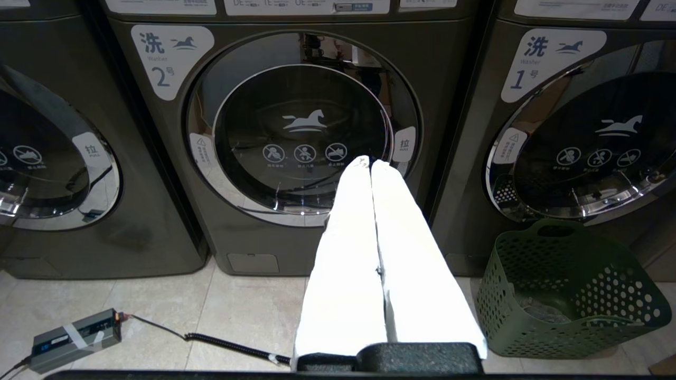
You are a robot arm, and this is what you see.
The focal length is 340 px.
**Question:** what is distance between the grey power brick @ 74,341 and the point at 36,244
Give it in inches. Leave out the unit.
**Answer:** 12.2

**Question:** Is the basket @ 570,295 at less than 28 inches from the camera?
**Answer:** No

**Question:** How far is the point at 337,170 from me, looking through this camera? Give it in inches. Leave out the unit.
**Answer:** 34.1

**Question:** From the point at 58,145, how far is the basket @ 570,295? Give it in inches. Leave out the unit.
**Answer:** 58.7

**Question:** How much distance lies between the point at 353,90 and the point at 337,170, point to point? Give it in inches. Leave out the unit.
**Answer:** 8.6

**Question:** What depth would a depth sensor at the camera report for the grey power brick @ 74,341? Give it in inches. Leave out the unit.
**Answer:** 39.6

